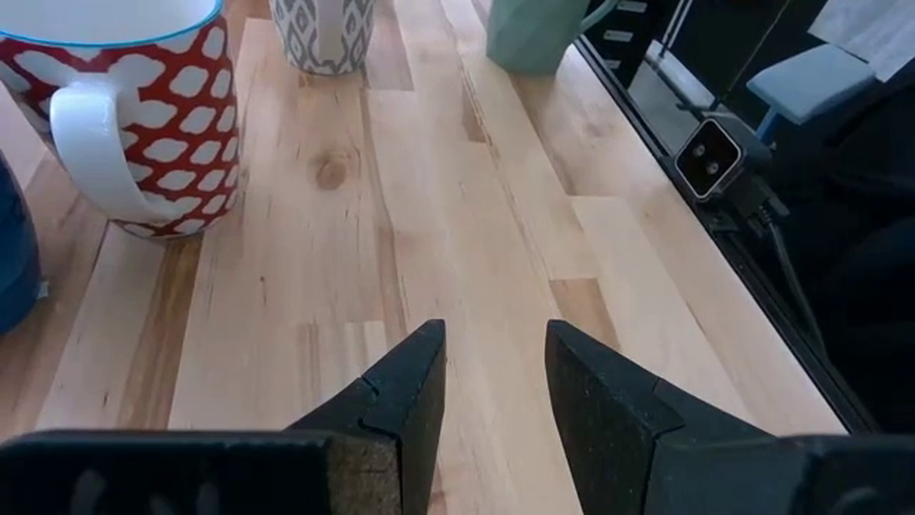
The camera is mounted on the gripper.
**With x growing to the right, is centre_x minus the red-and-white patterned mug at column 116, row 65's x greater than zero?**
yes

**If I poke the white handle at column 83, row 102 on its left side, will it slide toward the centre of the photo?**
yes

